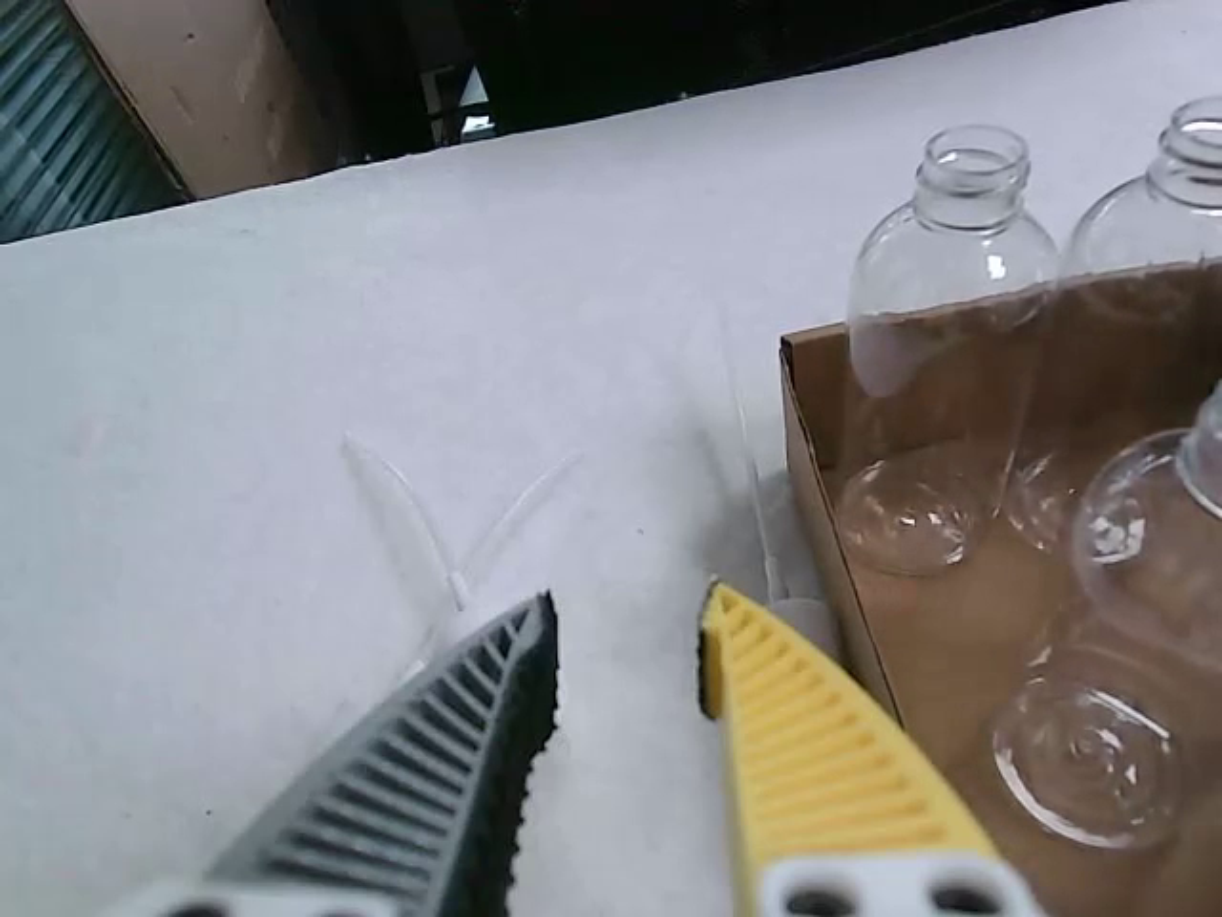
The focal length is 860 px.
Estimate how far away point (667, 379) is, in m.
0.30
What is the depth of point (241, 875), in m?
0.08
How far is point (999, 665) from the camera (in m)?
0.21
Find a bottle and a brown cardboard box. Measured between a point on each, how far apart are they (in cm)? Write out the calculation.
Bottle: at (940, 367), depth ≈ 18.7 cm
Brown cardboard box: at (940, 644), depth ≈ 21.7 cm
Offset in the image plane ≈ 6.7 cm
Depth offset = 21.7 − 18.7 = 3.0 cm
Straight-line distance = √(offset in the image plane² + depth offset²) = √(6.7² + 3.0²) = 7.3 cm
